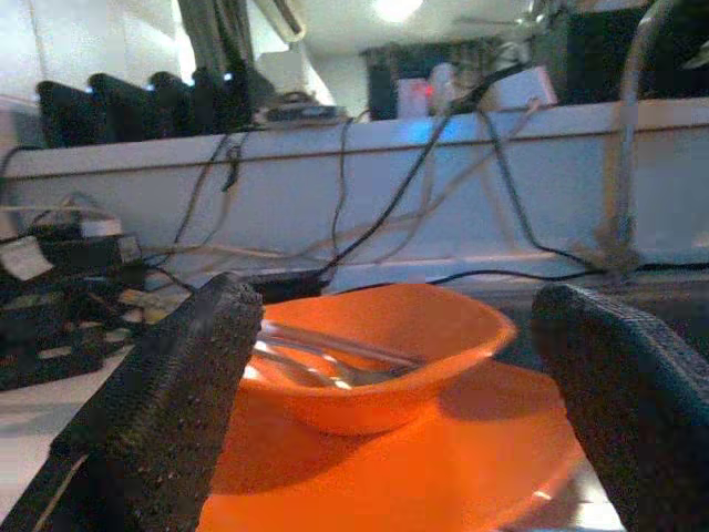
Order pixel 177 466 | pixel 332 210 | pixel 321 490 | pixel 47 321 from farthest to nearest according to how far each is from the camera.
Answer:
1. pixel 332 210
2. pixel 47 321
3. pixel 321 490
4. pixel 177 466

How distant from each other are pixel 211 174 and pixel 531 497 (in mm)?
592

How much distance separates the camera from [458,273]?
64.9 cm

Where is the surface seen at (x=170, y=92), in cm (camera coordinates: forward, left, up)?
(69.6, 29.5, 27.2)

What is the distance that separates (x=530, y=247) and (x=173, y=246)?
52.9cm

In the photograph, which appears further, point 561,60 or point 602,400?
point 561,60

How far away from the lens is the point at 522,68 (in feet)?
1.89

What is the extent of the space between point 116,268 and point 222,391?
1.980 feet

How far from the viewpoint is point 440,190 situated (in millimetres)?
638

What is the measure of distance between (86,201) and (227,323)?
0.73 metres

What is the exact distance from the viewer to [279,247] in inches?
26.33

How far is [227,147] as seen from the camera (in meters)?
0.63

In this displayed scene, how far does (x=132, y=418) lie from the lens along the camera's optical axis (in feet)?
0.20

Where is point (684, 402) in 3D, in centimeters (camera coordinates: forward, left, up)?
(6.0, -4.4, -1.8)

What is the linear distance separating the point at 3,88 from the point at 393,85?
1.995 ft

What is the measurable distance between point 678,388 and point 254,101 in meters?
0.70

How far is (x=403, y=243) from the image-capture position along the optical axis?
0.66 m

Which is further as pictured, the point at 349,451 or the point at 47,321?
the point at 47,321

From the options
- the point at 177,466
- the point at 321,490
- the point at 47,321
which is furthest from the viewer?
the point at 47,321

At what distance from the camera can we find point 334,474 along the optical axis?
0.23m

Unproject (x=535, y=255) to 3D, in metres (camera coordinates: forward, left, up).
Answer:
(0.646, -0.253, 0.017)

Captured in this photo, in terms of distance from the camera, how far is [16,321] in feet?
1.38

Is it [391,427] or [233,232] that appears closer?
[391,427]
